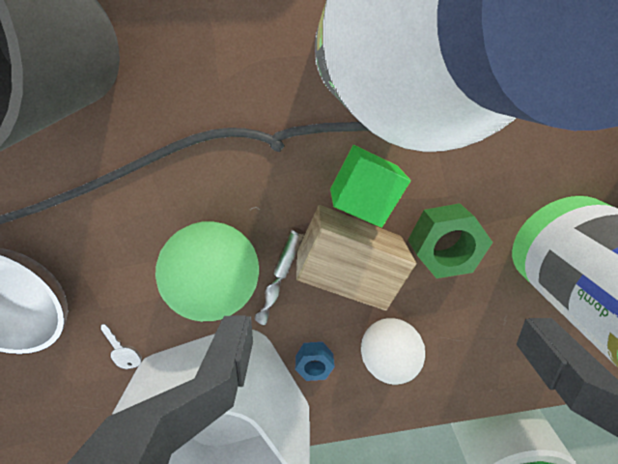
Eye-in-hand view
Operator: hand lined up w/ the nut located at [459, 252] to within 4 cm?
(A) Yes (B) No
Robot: B
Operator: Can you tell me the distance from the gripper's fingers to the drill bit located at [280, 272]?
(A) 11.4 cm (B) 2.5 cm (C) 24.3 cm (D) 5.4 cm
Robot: A
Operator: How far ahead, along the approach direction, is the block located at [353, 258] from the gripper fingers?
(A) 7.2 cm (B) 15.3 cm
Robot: A
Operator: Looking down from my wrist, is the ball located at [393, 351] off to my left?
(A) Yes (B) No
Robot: B
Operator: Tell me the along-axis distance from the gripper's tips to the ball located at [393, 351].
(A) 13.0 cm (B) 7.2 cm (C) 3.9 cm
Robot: B
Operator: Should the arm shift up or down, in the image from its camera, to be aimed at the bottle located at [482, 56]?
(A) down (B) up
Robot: B
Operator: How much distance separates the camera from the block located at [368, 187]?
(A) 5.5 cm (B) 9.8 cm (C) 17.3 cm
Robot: C
